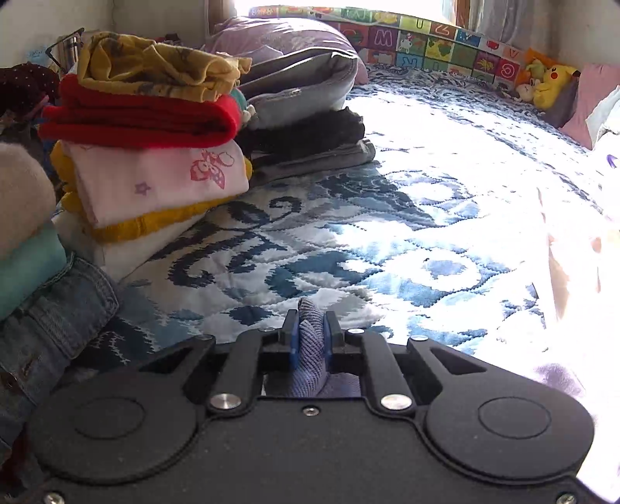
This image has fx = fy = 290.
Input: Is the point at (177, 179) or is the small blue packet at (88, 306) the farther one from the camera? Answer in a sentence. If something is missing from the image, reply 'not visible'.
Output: not visible
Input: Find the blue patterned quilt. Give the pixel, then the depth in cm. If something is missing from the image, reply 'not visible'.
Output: (349, 240), 26.7 centimeters
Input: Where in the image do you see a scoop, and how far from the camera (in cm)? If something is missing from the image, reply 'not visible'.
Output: not visible
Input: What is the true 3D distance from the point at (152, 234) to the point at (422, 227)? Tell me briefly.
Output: Roughly 26.1 centimeters.
